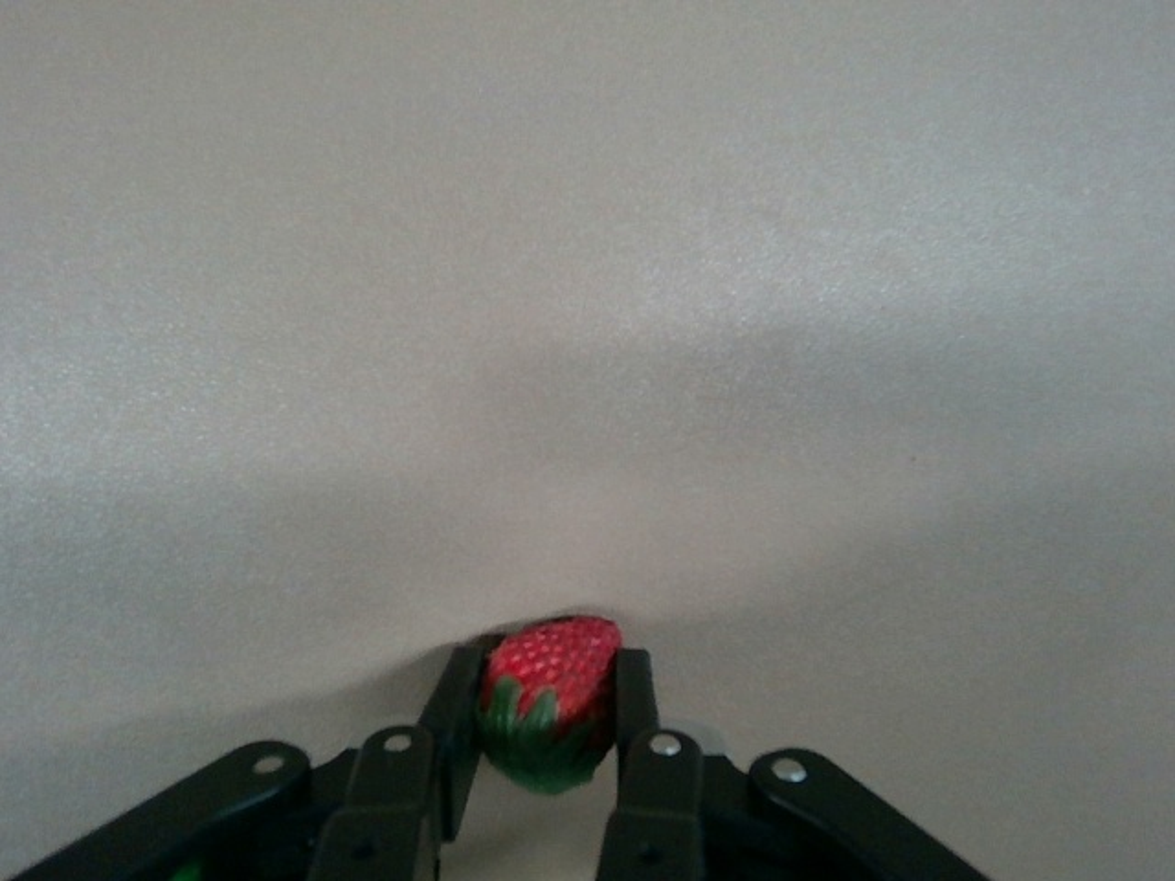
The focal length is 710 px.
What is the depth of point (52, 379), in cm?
14.4
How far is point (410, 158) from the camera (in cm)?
15.2
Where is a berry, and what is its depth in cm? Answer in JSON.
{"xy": [546, 698], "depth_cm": 14.0}
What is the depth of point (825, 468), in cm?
16.8
